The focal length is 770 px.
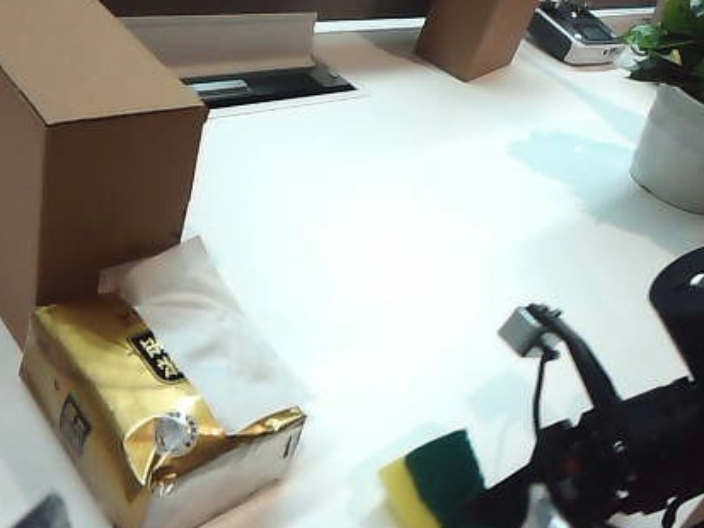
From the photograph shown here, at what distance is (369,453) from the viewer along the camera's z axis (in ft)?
1.65

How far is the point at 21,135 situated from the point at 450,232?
0.44 metres

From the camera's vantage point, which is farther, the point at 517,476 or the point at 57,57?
the point at 517,476

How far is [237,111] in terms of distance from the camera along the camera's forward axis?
805 millimetres

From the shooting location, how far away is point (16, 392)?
0.46m

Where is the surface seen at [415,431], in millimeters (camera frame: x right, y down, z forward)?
(43, 113, 530)

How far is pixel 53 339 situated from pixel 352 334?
0.23 metres

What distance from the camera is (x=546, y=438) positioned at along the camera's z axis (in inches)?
17.44

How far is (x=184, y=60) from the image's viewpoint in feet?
2.79

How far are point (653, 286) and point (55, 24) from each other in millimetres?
369

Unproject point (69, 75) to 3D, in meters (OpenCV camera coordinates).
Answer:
(-0.150, -0.100, 0.409)

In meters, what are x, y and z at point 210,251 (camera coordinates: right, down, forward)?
(-0.111, -0.010, 0.612)

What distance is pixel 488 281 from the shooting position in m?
0.70

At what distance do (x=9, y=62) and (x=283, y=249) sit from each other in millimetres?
285

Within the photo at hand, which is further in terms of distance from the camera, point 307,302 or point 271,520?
point 307,302

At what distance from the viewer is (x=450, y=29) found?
1.06 m

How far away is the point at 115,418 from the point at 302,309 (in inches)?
8.40

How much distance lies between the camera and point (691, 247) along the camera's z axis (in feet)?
2.89

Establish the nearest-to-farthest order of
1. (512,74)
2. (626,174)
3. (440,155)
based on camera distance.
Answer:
(440,155) < (626,174) < (512,74)

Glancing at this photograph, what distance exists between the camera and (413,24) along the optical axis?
1186 millimetres

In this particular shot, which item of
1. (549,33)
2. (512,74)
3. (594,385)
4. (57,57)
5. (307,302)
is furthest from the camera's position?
(549,33)

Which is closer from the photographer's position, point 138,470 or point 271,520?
point 138,470

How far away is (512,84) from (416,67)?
15.8 centimetres
